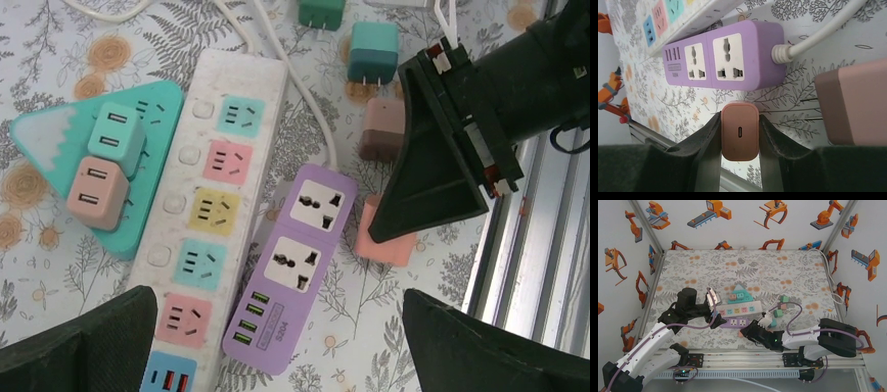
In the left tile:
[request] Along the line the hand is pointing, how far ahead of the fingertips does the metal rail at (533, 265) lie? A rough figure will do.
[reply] 12 centimetres
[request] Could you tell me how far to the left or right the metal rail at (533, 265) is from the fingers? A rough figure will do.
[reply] right: 21 centimetres
